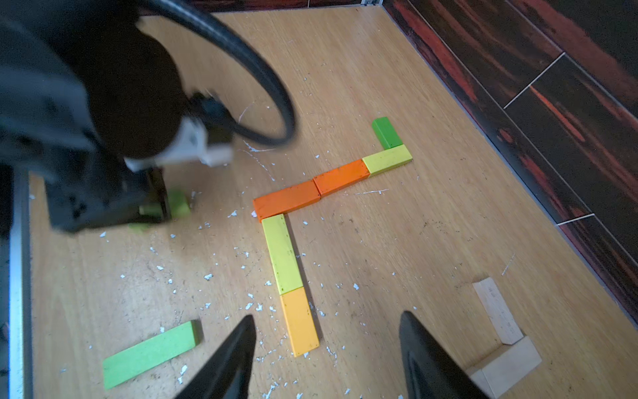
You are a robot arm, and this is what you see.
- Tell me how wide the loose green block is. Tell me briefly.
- I'd say 2.5 cm.
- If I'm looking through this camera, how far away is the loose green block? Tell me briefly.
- 21.6 cm or so.
